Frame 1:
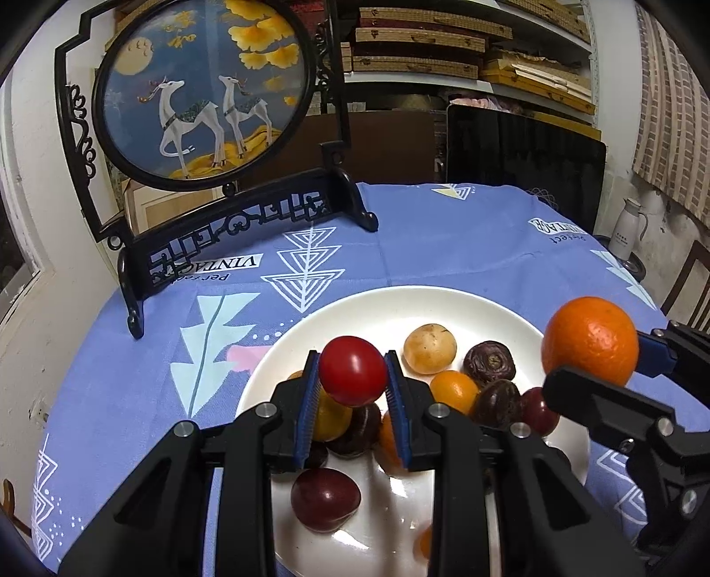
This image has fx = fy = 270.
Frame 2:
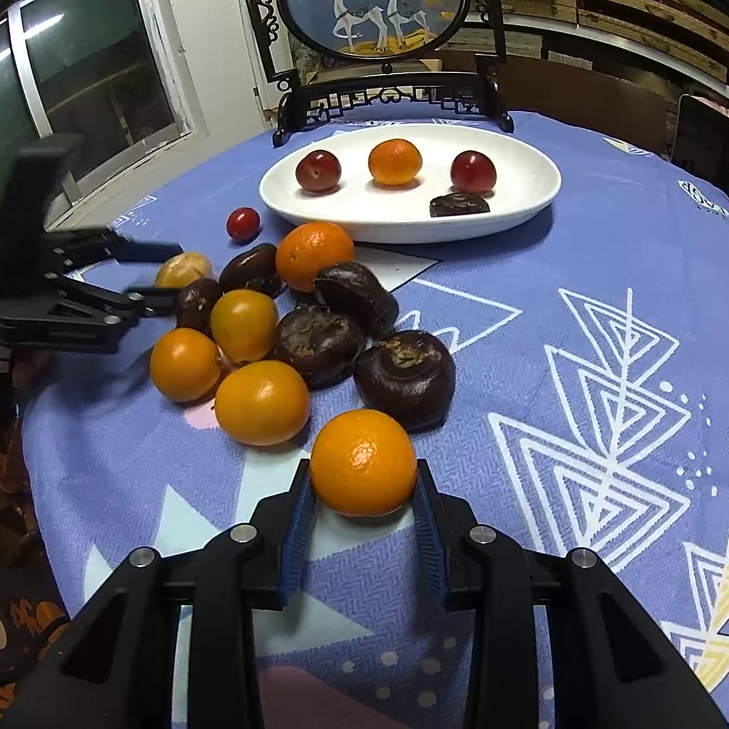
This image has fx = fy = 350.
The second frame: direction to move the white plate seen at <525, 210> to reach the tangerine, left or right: left
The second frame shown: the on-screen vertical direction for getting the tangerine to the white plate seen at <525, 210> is up
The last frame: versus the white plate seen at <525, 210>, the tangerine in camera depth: closer
